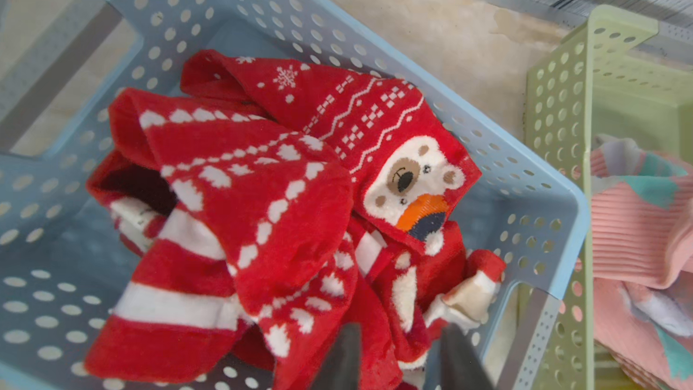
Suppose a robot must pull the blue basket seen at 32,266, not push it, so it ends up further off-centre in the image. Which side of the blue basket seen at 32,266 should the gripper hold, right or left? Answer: left
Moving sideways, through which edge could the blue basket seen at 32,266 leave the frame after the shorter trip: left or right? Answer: left
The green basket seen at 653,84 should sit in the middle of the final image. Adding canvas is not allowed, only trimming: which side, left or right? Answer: left
